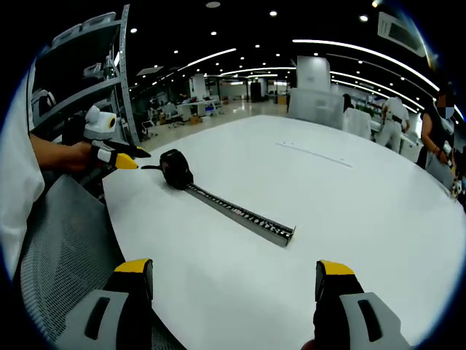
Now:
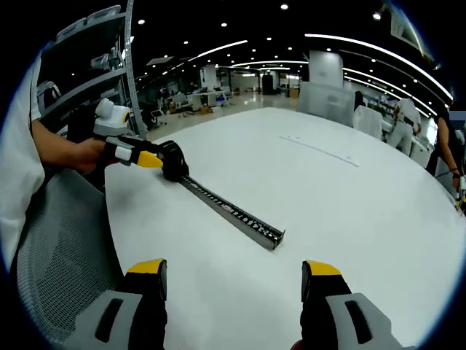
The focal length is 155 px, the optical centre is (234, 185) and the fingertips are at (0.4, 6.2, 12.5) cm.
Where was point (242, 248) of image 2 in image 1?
[257, 247]
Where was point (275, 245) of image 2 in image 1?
[288, 241]
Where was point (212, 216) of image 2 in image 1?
[223, 220]
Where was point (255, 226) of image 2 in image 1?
[266, 226]
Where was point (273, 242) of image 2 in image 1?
[286, 239]
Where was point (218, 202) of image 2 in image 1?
[227, 207]
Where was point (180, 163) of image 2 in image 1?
[185, 172]
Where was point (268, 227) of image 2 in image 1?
[279, 225]
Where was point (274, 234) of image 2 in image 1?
[285, 232]
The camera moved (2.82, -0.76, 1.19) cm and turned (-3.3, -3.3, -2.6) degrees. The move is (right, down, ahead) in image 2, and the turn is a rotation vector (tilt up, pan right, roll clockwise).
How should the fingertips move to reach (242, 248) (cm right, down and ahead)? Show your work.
Same point in image 1: (257, 247)
Lens distortion: small
With the camera's turn undone = (257, 247) rotated by (3.3, 3.3, 2.6) degrees = (263, 239)
Disparity in x = 263 - 242 = 21 px
Pixels from centre = 263 - 234 = 29 px
Depth = (focal length · move right - pixels from centre · move ahead) / disparity = (155 · 2.82 - 29 · 1.19) / 21 = (437.1 - 34.51) / 21 = 402.59 / 21 = 19.2 cm
Right of the camera ≈ 1.0 cm
Down from the camera ≈ 8.3 cm
From the fingertips = (right, down, depth) - fingertips = (1.0, 8.3, 19.2) - (0.4, 6.2, 12.5) = (0.6, 2.1, 6.7) cm
Between the fingers? no
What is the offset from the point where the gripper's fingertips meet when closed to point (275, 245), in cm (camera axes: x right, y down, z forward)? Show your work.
Same point in image 1: (288, 241)
Lens distortion: small
With the camera's turn undone = (288, 241) rotated by (3.3, 3.3, 2.6) degrees = (295, 235)
Disparity in x = 295 - 275 = 20 px
Pixels from centre = 295 - 234 = 61 px
Depth = (focal length · move right - pixels from centre · move ahead) / disparity = (155 · 2.82 - 61 · 1.19) / 20 = (437.1 - 72.59) / 20 = 364.51 / 20 = 18.2 cm
Right of the camera ≈ 5.2 cm
Down from the camera ≈ 7.7 cm
From the fingertips = (right, down, depth) - fingertips = (5.2, 7.7, 18.2) - (0.4, 6.2, 12.5) = (4.8, 1.5, 5.7) cm
Between the fingers? no
